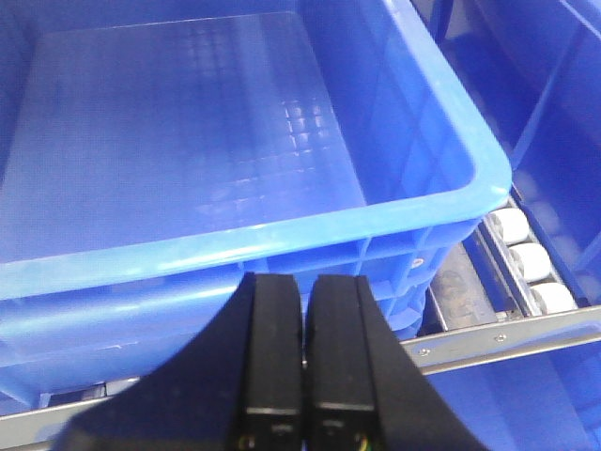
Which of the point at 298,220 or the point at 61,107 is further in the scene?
the point at 61,107

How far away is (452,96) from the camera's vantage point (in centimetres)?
22.9

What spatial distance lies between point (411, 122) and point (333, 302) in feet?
0.61

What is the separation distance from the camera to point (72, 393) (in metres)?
0.29

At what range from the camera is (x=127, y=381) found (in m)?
0.30

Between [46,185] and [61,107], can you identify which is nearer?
[46,185]

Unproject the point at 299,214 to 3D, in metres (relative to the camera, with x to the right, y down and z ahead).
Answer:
(0.008, 0.008, 0.384)

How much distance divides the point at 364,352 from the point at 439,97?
17.4 centimetres

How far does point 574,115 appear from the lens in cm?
30.9

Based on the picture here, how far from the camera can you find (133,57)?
50.8cm

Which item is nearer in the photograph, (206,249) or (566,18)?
(206,249)

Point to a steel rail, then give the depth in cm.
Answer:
(507, 334), 31.3 cm

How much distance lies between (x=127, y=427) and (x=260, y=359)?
27 mm

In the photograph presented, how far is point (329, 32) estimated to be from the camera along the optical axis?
0.43 meters

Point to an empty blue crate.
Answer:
(282,234)

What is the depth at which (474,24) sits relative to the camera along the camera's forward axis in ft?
1.34

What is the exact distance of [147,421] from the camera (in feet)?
0.22

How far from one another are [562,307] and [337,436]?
0.33 m

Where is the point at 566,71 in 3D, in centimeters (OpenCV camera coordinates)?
(18.0, -8.7, 30.4)
